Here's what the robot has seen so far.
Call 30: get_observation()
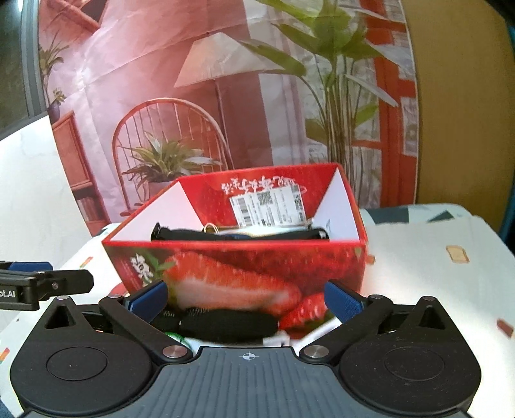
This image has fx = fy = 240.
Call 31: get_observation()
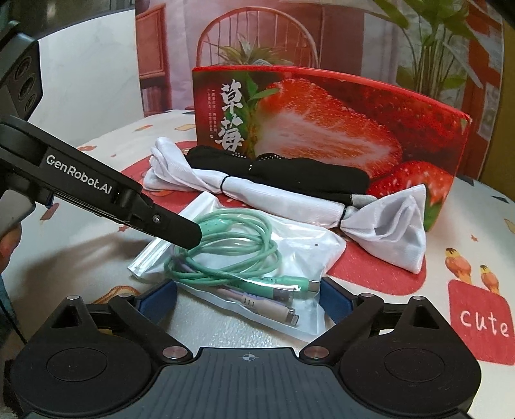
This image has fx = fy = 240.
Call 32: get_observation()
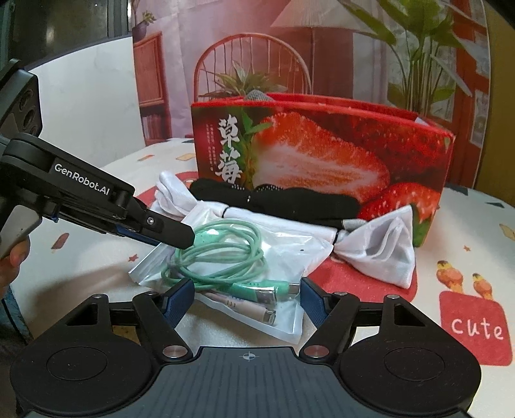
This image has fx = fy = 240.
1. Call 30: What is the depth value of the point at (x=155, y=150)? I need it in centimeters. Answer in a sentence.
I'd estimate 67.3 cm.
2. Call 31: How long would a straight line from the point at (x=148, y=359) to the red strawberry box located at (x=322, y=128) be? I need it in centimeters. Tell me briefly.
Around 23.0 cm, point to point.
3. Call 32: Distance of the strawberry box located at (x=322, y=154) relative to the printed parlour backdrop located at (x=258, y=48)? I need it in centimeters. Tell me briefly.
roughly 56.1 cm
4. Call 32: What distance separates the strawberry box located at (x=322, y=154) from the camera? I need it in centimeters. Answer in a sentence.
It's roughly 23.4 cm from the lens.
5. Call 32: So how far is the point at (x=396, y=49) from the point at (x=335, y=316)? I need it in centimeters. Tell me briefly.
About 66.6 cm apart.
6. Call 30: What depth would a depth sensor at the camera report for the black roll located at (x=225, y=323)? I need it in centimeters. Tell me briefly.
Around 24.9 cm.
